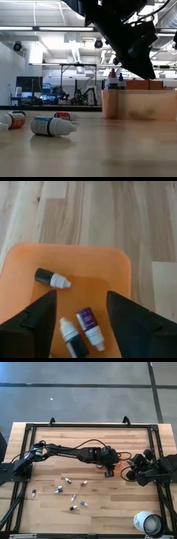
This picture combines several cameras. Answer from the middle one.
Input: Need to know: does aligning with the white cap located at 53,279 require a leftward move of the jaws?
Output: Yes
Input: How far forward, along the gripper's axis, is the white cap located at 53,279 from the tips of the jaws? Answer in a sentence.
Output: Ignoring sideways offset, the white cap located at 53,279 is ahead of the fingertips along the tool axis by 3.7in.
